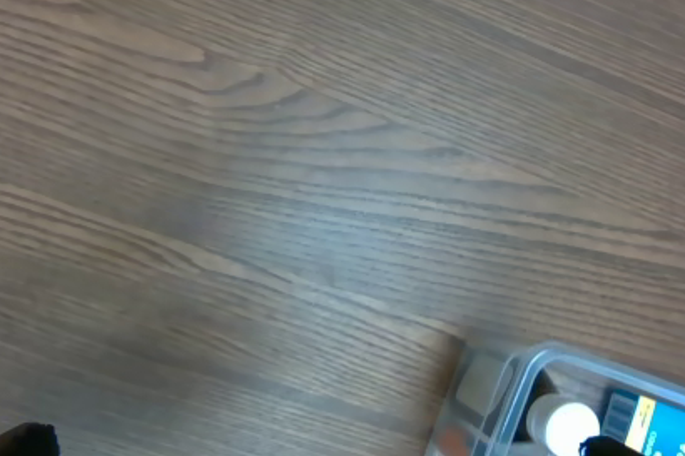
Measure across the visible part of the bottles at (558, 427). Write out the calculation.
Real size ≈ 2.9 cm
Edges: (544, 447), (577, 401)
Size in the image = √((577 - 544)² + (447 - 401)²) = 57 px
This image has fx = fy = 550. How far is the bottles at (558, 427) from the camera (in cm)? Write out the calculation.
Distance = focal length × real size / size in the image = 550 × 2.9 / 57 = 28.0 cm
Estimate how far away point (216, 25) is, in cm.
35.0
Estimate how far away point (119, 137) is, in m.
0.343
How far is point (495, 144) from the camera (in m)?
0.382
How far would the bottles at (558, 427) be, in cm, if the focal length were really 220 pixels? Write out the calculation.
Distance = focal length × real size / size in the image = 220 × 2.9 / 57 = 11.2 cm
